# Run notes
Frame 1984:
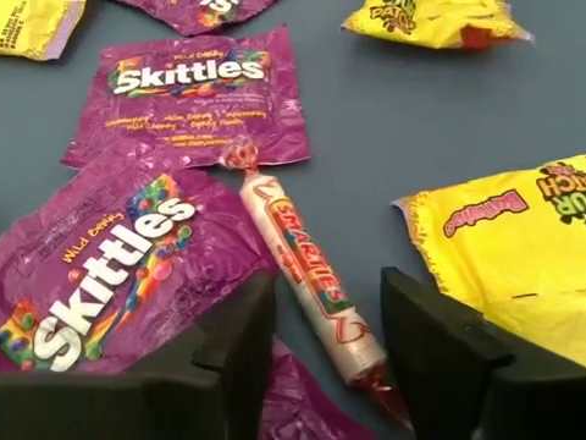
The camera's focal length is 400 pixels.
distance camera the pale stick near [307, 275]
4.1 in.

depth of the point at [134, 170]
5.1 in.

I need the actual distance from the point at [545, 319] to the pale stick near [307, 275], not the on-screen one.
2.4 in.

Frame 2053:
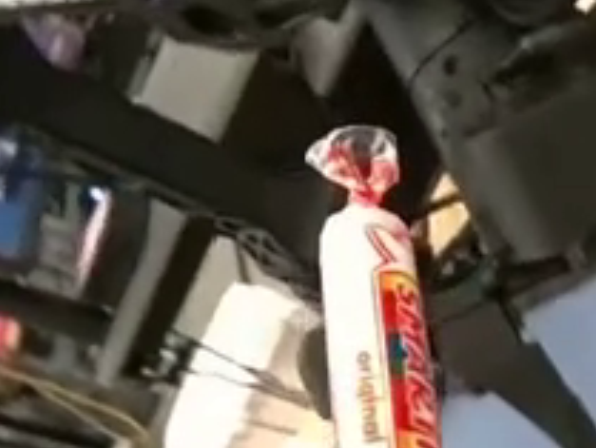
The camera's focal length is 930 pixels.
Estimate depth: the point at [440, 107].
10.5 in.

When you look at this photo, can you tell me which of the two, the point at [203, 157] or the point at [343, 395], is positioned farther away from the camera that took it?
The point at [203, 157].

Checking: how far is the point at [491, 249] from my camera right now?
10.2 in.

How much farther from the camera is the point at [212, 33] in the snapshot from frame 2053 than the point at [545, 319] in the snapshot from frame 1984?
8.0 in.

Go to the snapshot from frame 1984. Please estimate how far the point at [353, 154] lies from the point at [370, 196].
0.7 in.

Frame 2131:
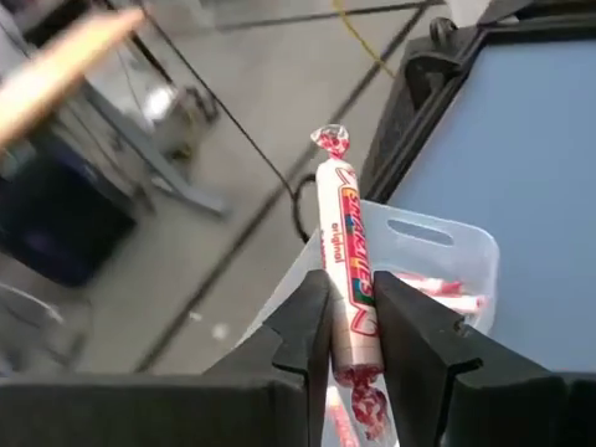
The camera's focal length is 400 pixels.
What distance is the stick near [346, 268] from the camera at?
4.0 in.

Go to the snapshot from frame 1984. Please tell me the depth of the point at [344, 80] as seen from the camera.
6.2 in.

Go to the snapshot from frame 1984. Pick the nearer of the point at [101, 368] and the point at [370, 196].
The point at [101, 368].

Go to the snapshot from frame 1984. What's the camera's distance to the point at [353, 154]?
5.4 in.

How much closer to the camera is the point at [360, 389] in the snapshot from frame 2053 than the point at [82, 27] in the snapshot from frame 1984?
2.9 in.

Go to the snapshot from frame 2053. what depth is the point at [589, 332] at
20.7 in.

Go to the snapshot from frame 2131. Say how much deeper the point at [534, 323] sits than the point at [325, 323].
8.0 in.

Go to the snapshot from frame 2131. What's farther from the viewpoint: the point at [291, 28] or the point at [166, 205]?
The point at [291, 28].

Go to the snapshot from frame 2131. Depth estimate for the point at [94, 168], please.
92.9 in.

